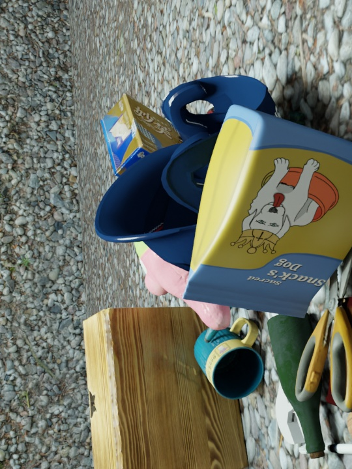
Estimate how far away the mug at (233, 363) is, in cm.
93.6
